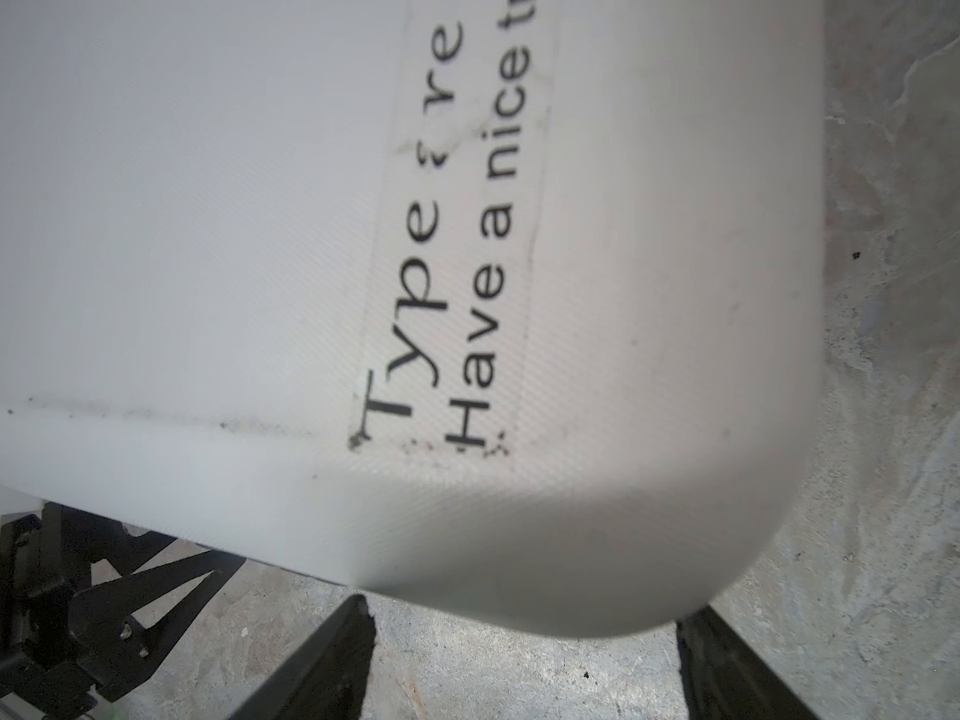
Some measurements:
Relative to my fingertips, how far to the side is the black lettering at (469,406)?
left: 0.6 cm
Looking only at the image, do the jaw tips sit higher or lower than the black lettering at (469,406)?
lower
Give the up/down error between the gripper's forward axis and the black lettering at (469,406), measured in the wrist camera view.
up: 5.5 cm
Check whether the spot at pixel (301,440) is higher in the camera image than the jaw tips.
yes
